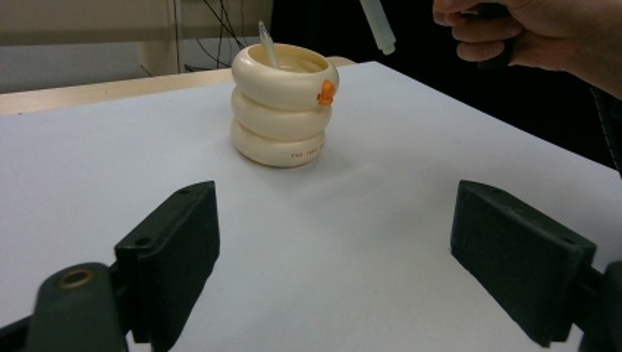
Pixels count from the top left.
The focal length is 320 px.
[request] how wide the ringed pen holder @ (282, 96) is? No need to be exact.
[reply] Approx. 4 in.
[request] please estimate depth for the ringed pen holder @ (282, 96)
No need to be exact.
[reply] Approx. 11 in.
